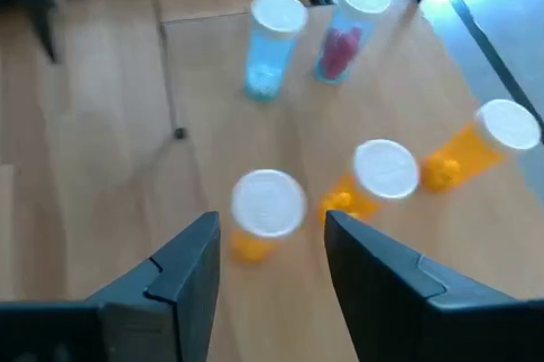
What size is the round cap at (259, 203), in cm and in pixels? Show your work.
Real span ≈ 2.7 cm
Edge pixels: (232, 203), (305, 203)
Span in pixels = 305 - 232 = 73 px
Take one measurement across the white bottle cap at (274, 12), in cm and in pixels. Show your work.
Real span ≈ 2.7 cm
Edge pixels: (252, 6), (306, 22)
Span in pixels = sqrt((306 - 252)^2 + (22 - 6)^2) = 56 px
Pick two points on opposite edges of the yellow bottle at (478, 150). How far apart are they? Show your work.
Real span ≈ 2.3 cm
Edge pixels: (466, 126), (487, 168)
Span in pixels = sqrt((487 - 466)^2 + (168 - 126)^2) = 47 px
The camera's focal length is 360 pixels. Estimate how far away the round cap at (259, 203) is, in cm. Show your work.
Depth = focal length * real span / span in pixels = 360 * 2.7 / 73 = 13.3 cm
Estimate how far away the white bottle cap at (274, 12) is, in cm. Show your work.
Depth = focal length * real span / span in pixels = 360 * 2.7 / 56 = 17.4 cm
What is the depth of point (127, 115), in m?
0.374
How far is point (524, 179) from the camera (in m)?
0.216
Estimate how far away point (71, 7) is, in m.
0.427
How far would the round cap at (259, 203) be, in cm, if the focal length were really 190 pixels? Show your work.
Depth = focal length * real span / span in pixels = 190 * 2.7 / 73 = 7.0 cm
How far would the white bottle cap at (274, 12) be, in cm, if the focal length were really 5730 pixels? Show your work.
Depth = focal length * real span / span in pixels = 5730 * 2.7 / 56 = 276.3 cm
